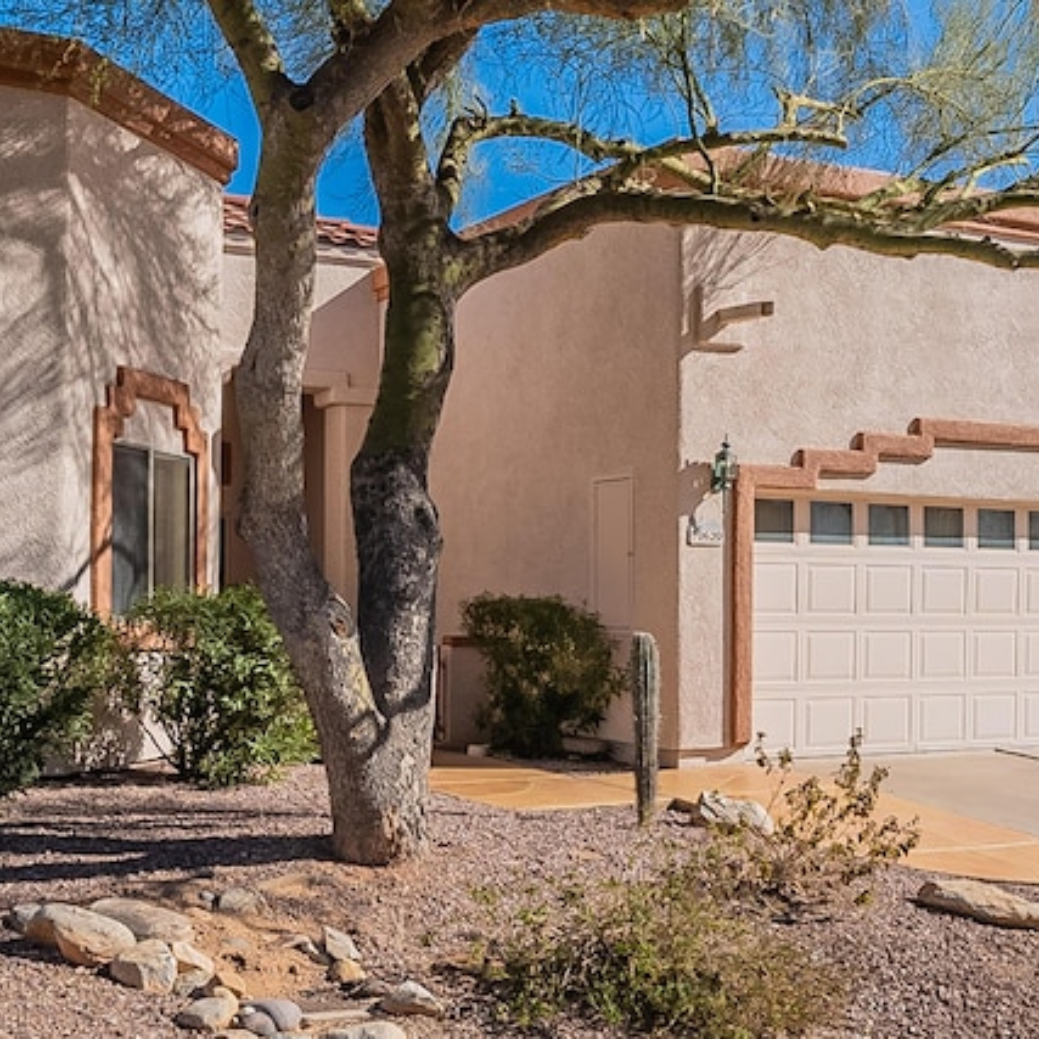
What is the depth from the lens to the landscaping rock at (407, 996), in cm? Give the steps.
Opposite edges: (377, 1004), (444, 1006)
Actual size parallel to the image plane ≈ 23.7 cm
Size in pixels = √((444 − 377)² + (1006 − 1004)²) = 67 px
Focal length ≈ 1510 px
Distance = focal length × actual size / size in pixels = 1510 × 23.7 / 67 = 534.1 cm
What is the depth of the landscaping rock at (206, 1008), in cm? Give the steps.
Opposite edges: (176, 1025), (238, 1000)
Actual size parallel to the image plane ≈ 22.3 cm
Size in pixels = √((238 − 176)² + (1025 − 1000)²) = 67 px
Distance = focal length × actual size / size in pixels = 1510 × 22.3 / 67 = 502.6 cm
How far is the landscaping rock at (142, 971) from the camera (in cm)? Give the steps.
Opposite edges: (107, 967), (177, 967)
Actual size parallel to the image plane ≈ 24.9 cm
Size in pixels = 177 − 107 = 70 px
Distance = focal length × actual size / size in pixels = 1510 × 24.9 / 70 = 537.1 cm
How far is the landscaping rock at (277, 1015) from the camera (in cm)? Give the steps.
Opposite edges: (246, 1010), (301, 1010)
Actual size parallel to the image plane ≈ 18.8 cm
Size in pixels = 301 − 246 = 55 px
Distance = focal length × actual size / size in pixels = 1510 × 18.8 / 55 = 516.1 cm
